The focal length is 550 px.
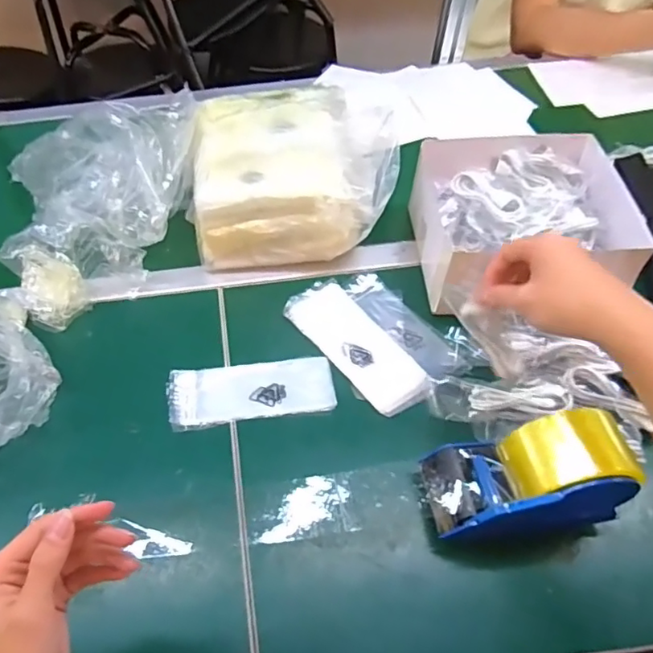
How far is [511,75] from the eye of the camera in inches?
40.69

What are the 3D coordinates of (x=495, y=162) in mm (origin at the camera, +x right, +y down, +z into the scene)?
(202, -197, 745)

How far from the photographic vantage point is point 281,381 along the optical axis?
1.930ft

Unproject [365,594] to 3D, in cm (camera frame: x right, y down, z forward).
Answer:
(3.3, 23.1, 45.6)

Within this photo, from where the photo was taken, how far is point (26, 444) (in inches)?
21.95

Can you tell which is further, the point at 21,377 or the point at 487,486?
the point at 21,377

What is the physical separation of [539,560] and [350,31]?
1878 mm

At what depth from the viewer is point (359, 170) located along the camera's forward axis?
0.655 meters

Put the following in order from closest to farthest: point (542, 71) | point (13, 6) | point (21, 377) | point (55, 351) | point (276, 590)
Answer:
point (276, 590)
point (21, 377)
point (55, 351)
point (542, 71)
point (13, 6)

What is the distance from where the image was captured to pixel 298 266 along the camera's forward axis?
70.8 cm

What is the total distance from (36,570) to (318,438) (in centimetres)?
30.6

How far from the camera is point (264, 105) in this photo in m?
0.711

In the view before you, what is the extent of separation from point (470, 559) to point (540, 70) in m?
0.876

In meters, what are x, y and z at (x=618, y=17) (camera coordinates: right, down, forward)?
(0.463, -0.494, 1.046)

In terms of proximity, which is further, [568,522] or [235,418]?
[235,418]

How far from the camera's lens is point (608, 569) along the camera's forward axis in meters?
0.482

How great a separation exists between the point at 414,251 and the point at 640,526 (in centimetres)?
38.9

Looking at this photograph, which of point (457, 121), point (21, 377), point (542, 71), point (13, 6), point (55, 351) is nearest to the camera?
point (21, 377)

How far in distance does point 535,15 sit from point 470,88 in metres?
0.207

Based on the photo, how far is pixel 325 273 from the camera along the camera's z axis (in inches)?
27.27

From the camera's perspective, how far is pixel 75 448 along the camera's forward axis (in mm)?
568

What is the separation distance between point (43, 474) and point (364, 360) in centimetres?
37.2

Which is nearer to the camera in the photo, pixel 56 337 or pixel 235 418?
pixel 235 418
